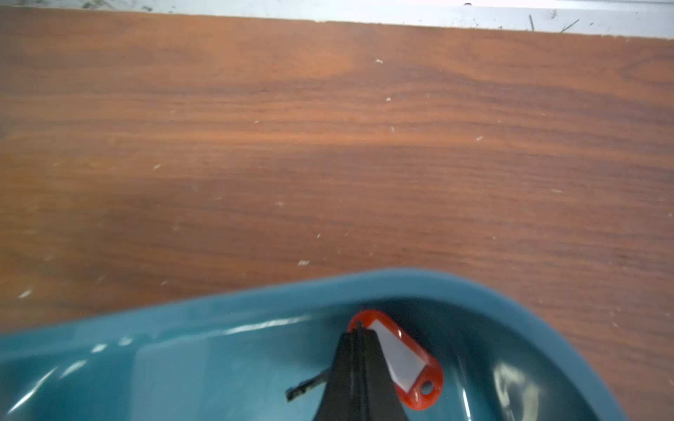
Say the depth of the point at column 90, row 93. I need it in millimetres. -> Depth: 157mm.
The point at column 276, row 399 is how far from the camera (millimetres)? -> About 115mm from the camera.
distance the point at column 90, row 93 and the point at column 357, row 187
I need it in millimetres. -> The distance is about 188mm.
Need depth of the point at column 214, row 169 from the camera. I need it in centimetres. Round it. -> About 14cm.
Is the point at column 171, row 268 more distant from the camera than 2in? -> Yep
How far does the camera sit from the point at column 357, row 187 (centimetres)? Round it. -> Estimated at 14cm.
